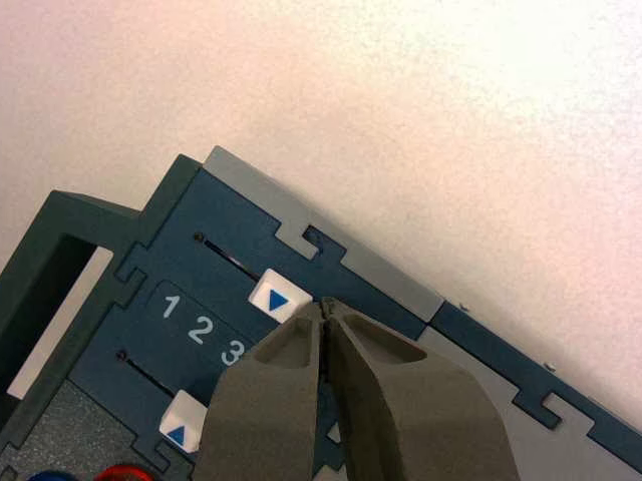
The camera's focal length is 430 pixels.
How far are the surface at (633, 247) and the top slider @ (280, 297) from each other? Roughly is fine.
around 7 inches
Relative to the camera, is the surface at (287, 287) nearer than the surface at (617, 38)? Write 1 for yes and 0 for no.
1
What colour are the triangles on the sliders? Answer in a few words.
Blue.
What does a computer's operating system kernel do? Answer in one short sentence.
It manages the hardware and shares resources such as memory and processor time among programs.
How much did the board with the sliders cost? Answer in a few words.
Can't tell from the photo.
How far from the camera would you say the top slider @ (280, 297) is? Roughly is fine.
around 6 inches
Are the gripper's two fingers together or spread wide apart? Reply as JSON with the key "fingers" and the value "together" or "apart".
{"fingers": "together"}
